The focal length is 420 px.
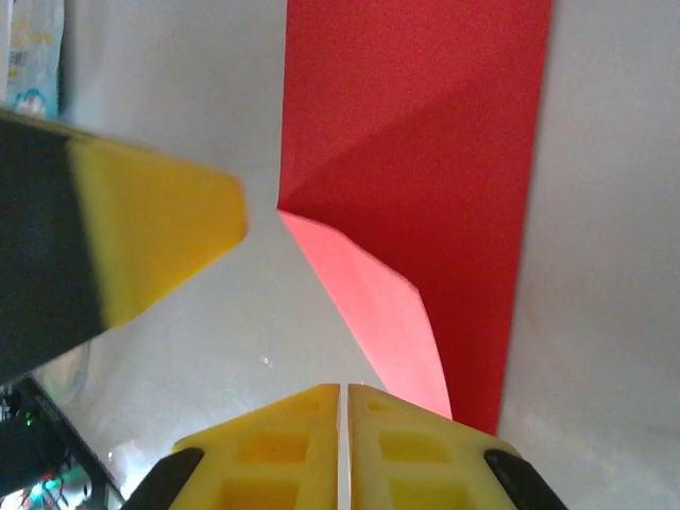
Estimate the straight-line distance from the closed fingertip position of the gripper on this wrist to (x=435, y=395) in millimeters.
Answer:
61

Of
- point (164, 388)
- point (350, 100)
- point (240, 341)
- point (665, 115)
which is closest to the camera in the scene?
point (665, 115)

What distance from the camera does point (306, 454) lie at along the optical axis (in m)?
0.064

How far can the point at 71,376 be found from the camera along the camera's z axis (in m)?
0.331

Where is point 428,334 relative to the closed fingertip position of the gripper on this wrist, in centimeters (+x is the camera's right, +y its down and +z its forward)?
(3.0, -0.7, 4.9)

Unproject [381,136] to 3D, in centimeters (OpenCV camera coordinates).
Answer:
(1.5, -4.2, 14.6)

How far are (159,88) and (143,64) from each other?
21 mm

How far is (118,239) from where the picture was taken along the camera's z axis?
7.5 cm

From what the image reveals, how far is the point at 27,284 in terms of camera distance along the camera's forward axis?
7.1 cm

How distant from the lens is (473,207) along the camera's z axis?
5.10 inches

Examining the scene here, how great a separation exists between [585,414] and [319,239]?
0.349 feet

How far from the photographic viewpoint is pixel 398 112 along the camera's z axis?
0.141 metres

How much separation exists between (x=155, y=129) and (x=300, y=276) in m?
0.127

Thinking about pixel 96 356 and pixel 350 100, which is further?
pixel 96 356

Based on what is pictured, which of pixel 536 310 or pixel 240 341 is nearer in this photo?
pixel 536 310

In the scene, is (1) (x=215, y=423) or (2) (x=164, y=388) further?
(2) (x=164, y=388)

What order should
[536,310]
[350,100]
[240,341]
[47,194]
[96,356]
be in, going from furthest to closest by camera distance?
[96,356], [240,341], [350,100], [536,310], [47,194]

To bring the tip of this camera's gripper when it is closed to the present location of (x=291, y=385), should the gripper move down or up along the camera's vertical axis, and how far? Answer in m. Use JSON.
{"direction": "down", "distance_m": 0.024}

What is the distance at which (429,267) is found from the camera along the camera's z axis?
140mm

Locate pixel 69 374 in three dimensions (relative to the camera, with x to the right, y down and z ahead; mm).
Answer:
(-215, 96, 331)

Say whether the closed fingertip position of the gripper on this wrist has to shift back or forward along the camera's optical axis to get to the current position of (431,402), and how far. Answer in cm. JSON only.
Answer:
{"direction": "forward", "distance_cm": 5.1}

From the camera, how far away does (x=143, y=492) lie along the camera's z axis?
0.054 meters

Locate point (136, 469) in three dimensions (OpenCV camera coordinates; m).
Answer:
(-0.140, 0.149, 0.288)

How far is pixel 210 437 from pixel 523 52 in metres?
0.123

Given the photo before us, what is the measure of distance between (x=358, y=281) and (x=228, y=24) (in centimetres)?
13.0

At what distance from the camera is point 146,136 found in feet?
0.774

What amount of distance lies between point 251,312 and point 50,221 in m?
0.132
